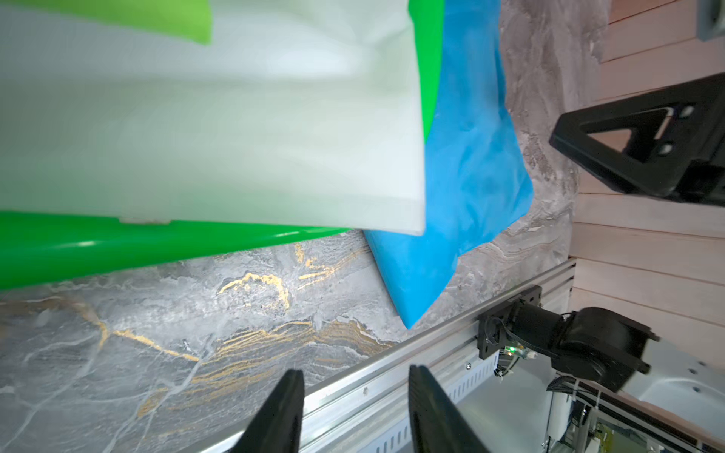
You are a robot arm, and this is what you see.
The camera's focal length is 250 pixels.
Taking the surface at x=564, y=204 as the reference, the surface at x=572, y=248 is farther away by 0.10 m.
The real-world distance between the surface at x=57, y=418 and the surface at x=252, y=432 is approximately 0.15 m.
The segment joining the surface at x=141, y=394 and the surface at x=587, y=38 has a length of 0.71 m.
When the surface at x=141, y=394 and the surface at x=587, y=38 are compared by distance to the camera, the closer is the surface at x=141, y=394.
The segment joining the surface at x=572, y=248 and the surface at x=161, y=346 has a length of 0.75 m.
The z-distance from the camera to the surface at x=57, y=418 is 0.13 m.
The surface at x=252, y=432 sits 0.06 m from the camera.
